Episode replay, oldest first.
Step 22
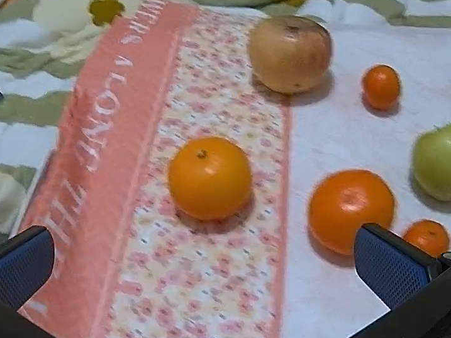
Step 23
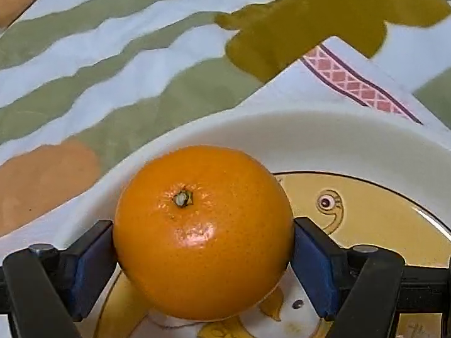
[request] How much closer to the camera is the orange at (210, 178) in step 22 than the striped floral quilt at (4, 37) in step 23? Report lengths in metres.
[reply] 0.28
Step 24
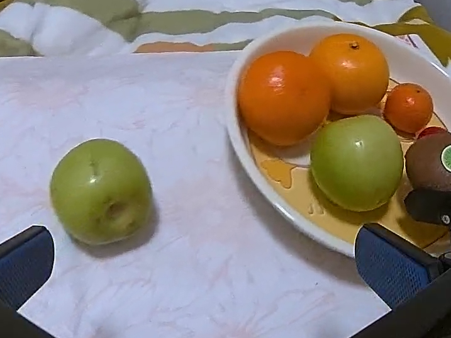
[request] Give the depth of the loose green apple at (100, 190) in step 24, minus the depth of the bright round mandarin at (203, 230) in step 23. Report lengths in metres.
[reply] 0.09
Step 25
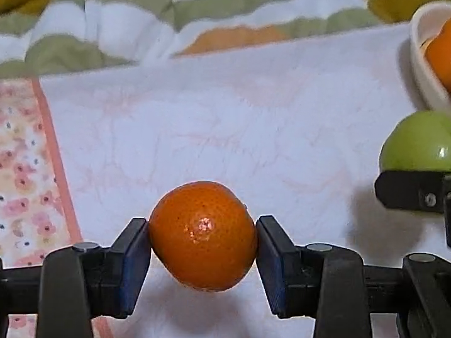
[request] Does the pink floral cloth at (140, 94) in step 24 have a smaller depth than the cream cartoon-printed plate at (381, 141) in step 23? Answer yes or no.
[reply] no
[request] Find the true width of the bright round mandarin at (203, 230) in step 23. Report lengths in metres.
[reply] 0.05
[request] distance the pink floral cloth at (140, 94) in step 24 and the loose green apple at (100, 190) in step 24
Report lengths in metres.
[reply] 0.11
